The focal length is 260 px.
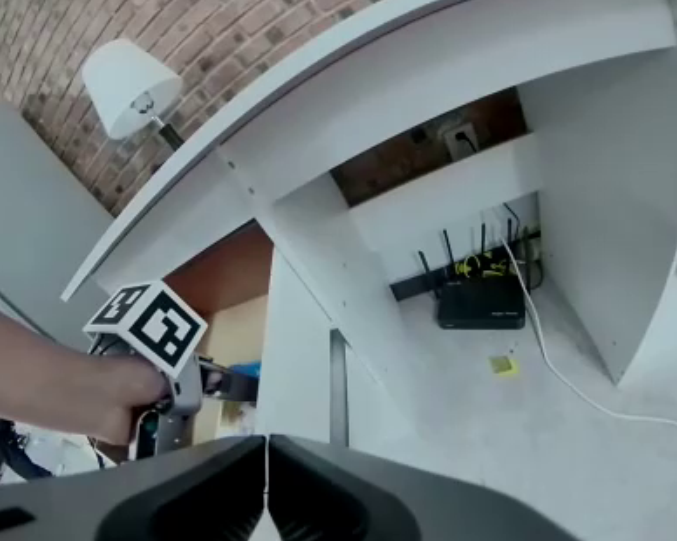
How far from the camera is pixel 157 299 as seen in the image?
178 mm

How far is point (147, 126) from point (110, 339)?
819mm

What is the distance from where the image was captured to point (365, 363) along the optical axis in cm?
42.4

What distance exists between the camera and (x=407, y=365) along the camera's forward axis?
2.390 feet

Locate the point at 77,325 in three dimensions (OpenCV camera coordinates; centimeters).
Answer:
(-72.3, 13.5, 49.8)

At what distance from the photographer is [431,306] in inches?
35.59

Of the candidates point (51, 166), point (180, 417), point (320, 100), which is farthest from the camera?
point (51, 166)

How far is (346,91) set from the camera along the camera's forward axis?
0.677 feet

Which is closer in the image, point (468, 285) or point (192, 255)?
point (192, 255)

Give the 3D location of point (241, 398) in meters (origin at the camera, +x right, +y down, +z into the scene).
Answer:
(-0.100, 0.137, 0.246)

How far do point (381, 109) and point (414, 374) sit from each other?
710 millimetres

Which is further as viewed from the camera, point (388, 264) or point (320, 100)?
point (388, 264)

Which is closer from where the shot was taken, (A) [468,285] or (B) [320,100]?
(B) [320,100]

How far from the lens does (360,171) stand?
0.785 m

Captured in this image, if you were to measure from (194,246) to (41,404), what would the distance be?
23.2 centimetres

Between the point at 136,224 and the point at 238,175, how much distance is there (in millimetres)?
153

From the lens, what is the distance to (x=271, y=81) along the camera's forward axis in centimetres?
14.5

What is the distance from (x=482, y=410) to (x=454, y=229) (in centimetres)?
50.9

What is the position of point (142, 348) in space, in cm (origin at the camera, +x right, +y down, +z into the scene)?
(-14.1, 5.4, 15.0)

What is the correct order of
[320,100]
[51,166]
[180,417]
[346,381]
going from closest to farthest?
[180,417] → [320,100] → [346,381] → [51,166]

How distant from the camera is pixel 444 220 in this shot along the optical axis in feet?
2.417

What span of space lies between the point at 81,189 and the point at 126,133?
410 mm

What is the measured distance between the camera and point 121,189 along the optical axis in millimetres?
754
